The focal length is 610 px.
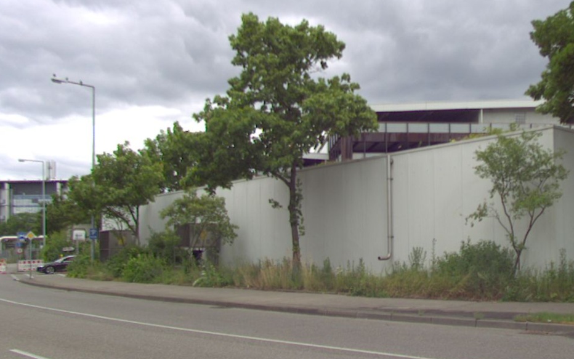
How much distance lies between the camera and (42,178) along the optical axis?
2698 inches

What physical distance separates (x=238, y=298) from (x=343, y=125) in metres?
6.13

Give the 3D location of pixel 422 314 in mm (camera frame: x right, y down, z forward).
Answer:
(2778, 2699, 12296)

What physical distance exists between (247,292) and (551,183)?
10.5 m

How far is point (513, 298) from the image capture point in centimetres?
1451

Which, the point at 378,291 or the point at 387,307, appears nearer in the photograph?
the point at 387,307

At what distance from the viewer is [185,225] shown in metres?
27.4

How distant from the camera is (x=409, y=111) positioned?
69810mm

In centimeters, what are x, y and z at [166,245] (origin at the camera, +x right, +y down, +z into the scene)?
(-619, 337, 3278)

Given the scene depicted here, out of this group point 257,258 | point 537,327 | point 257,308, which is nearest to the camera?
point 537,327

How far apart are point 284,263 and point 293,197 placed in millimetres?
2506

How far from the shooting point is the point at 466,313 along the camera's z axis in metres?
12.5

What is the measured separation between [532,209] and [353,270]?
18.1 feet

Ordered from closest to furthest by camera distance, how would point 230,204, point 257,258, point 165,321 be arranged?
point 165,321, point 257,258, point 230,204

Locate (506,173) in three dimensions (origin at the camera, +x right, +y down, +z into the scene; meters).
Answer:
(6.25, -0.18, 16.96)

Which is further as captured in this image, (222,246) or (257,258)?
(222,246)

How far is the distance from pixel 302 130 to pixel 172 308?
25.5 ft

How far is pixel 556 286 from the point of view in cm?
1459

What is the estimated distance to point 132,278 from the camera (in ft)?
97.5

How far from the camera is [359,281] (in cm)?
1799

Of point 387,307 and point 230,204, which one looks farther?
point 230,204

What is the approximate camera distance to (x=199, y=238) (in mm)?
29673

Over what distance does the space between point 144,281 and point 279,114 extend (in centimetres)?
999
